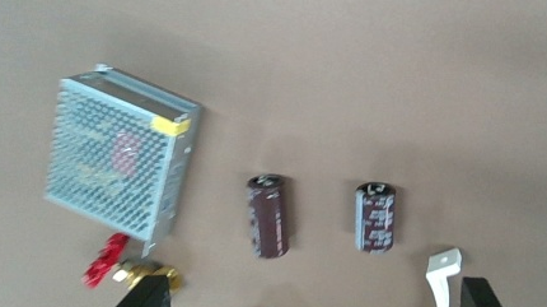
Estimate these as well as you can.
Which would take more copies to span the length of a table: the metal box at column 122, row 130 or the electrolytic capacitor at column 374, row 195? the electrolytic capacitor
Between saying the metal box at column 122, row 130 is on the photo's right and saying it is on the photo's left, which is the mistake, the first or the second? the first
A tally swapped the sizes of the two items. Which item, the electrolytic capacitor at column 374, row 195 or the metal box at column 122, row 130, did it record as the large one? the electrolytic capacitor
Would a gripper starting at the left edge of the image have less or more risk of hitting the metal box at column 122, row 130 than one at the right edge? more
